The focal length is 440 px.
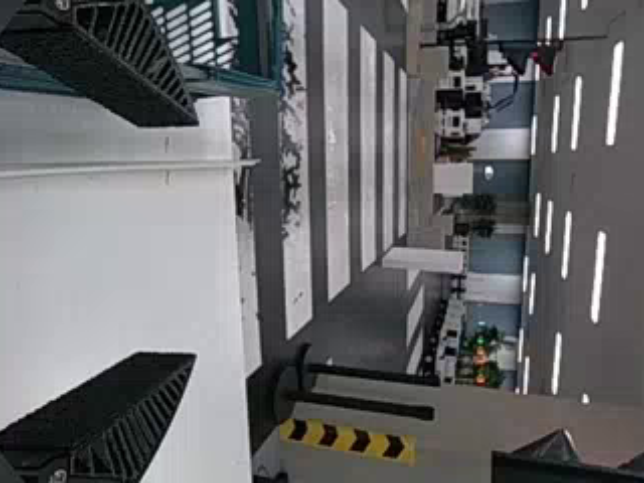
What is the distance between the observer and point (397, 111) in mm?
5489

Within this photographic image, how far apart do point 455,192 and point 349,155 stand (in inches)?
217.83

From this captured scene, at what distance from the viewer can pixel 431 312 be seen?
10393 millimetres

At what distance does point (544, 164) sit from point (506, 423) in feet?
32.730

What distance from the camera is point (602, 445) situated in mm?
2286

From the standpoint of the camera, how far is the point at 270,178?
7.748 ft

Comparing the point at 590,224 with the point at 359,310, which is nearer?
the point at 359,310

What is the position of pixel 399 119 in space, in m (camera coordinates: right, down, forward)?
(1.015, -1.585, 5.603)

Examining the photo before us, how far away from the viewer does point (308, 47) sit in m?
2.763

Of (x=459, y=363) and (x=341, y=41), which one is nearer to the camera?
(x=341, y=41)

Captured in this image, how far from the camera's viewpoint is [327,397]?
247.9 cm

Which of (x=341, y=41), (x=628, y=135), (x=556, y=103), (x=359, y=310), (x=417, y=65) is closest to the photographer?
(x=341, y=41)

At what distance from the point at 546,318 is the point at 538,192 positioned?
4.051 metres

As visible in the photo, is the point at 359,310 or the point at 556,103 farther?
the point at 556,103

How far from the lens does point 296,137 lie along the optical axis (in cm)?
265.2

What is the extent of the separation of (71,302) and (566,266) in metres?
8.634

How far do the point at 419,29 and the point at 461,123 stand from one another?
3.044 metres

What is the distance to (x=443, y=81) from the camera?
8.396 metres

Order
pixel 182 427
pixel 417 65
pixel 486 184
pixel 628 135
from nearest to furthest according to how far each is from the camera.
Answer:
pixel 182 427, pixel 628 135, pixel 417 65, pixel 486 184

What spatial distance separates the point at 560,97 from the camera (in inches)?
350.37

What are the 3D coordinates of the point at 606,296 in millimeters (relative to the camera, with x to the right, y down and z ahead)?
(3598, 700, 5242)

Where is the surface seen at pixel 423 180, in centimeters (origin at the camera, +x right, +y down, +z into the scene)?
(171.7, -103.3, 722.9)

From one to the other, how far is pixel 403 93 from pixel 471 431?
15.006 feet
